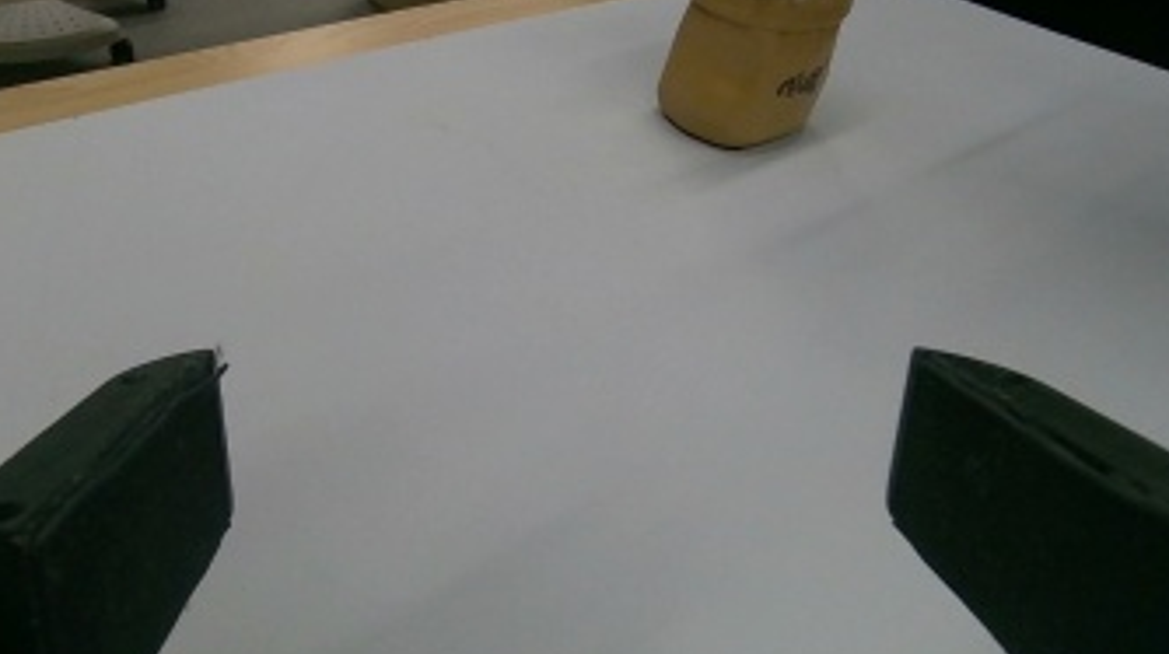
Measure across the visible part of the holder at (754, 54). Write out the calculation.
True span: about 7.5 cm
Opposite edges: (683, 19), (829, 70)
Span in pixels = sqrt((829 - 683)^2 + (70 - 19)^2) = 155 px
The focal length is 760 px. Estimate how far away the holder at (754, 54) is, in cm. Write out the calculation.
Depth = focal length * true span / span in pixels = 760 * 7.5 / 155 = 36.8 cm
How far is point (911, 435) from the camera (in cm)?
9.1
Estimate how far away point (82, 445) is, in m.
0.070
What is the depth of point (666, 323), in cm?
28.2
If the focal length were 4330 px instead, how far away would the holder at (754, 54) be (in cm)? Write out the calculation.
Depth = focal length * true span / span in pixels = 4330 * 7.5 / 155 = 209.5 cm
